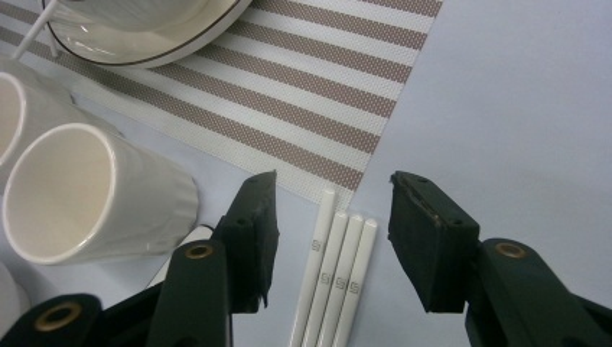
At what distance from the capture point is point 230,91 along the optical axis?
20.7cm

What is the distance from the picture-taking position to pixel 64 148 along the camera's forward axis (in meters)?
0.15

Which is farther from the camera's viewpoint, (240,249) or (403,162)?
(403,162)

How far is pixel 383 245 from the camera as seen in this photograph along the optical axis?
163 millimetres

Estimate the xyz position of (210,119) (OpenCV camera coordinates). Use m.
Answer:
(-0.062, -0.036, 0.206)

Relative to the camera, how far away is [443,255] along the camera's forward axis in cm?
7.0

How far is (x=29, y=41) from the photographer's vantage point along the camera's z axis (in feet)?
0.70

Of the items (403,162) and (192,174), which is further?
(192,174)

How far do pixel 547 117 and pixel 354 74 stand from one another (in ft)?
0.34

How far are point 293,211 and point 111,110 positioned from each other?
0.16m

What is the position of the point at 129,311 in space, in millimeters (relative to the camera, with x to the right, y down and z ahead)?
(-35, 28, 63)

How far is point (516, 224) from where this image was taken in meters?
0.15

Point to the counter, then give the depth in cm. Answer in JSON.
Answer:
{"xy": [520, 87], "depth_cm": 16.4}

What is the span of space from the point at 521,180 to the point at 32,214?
0.24 meters

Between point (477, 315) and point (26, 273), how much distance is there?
274mm

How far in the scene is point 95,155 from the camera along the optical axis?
0.16m

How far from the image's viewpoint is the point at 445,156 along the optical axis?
0.17 metres

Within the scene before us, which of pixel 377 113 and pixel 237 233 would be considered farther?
pixel 377 113
